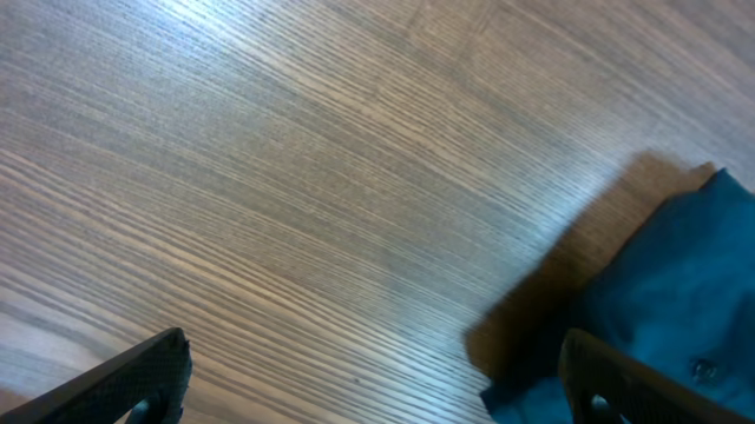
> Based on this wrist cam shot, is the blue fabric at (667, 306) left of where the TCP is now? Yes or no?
no
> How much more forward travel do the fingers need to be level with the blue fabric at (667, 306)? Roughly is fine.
12 cm
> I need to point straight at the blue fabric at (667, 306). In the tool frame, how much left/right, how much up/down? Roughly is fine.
19 cm right, 9 cm down
